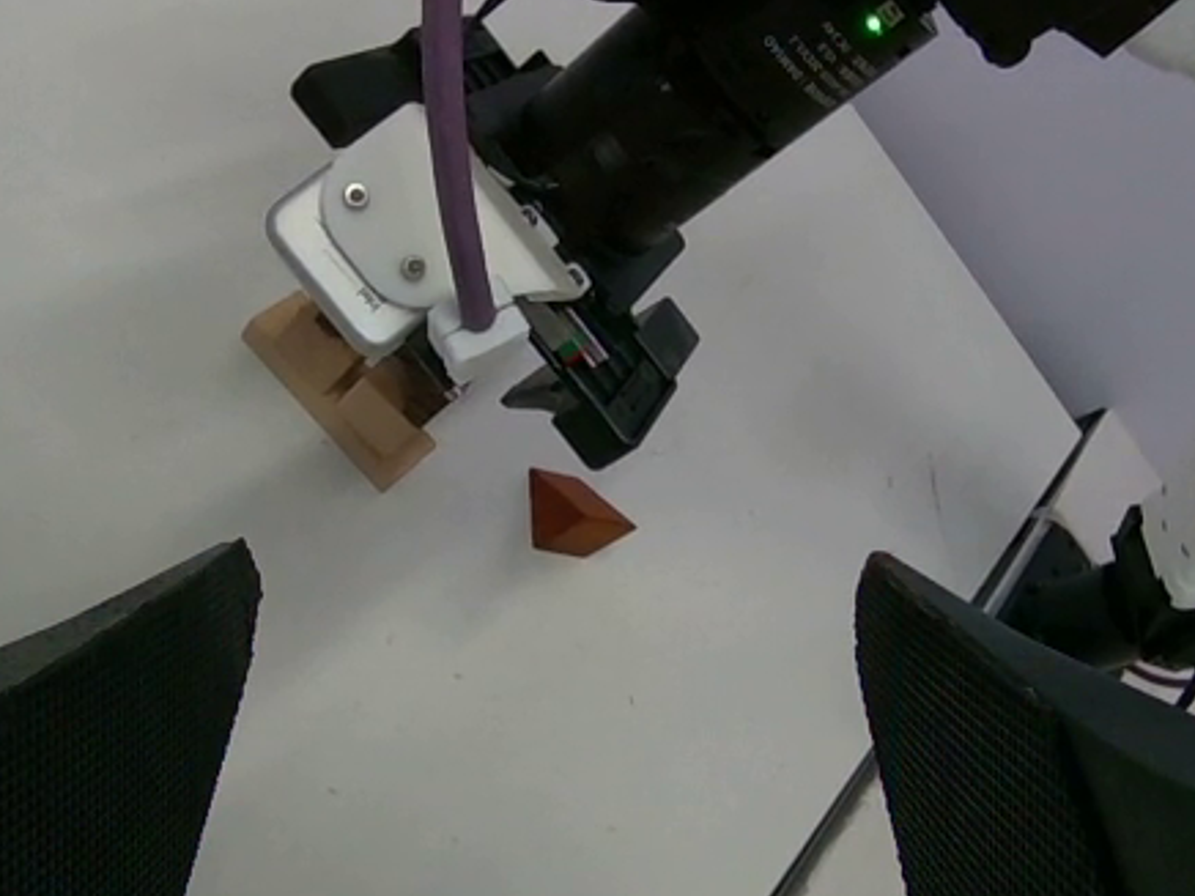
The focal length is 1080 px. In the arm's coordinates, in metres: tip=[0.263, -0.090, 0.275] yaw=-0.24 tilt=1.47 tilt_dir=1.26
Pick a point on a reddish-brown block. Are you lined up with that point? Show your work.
Reddish-brown block: pixel (579, 521)
Where the gripper would land if lowered vertically: (104, 868)
Gap right in the picture ≈ 0.161 m
Gap up in the picture ≈ 0.163 m
Picture right, in the arm's axes = (cos(yaw), sin(yaw)) = (cos(-0.24), sin(-0.24)) = (0.971, -0.238)
Picture up, in the arm's axes = (-sin(yaw), cos(yaw)) = (0.238, 0.971)
Move = gap right * picture right + gap up * picture up = 0.161 * (0.971, -0.238) + 0.163 * (0.238, 0.971) = (0.195, 0.120) m
Goal = tip + move = (0.263, -0.090) + (0.195, 0.120) = (0.458, 0.030) m
Length of the move = sqrt(0.195^2 + 0.120^2) = 0.229 m
Lined up (within 0.02 m)? 0.229 >= 0.02, so no
